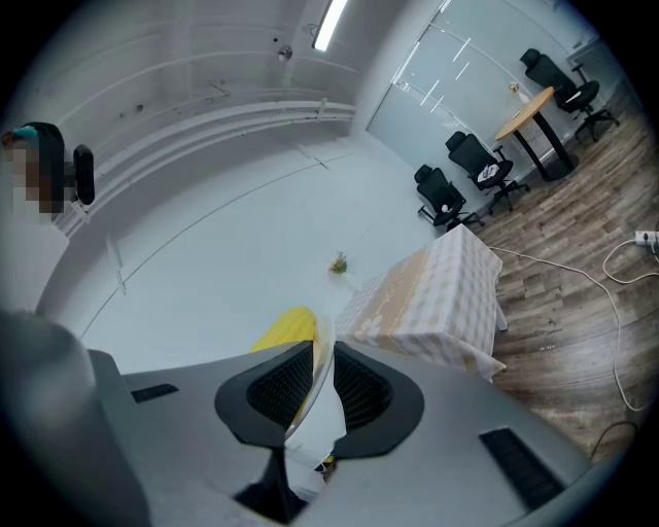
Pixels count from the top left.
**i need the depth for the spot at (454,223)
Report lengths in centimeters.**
220.8 centimeters

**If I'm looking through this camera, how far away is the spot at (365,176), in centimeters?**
205.9 centimeters

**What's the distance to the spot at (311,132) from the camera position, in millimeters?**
2220 millimeters

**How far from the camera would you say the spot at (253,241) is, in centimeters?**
119.1 centimeters

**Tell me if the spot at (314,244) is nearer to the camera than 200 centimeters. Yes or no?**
yes

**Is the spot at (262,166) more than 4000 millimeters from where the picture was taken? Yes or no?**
no

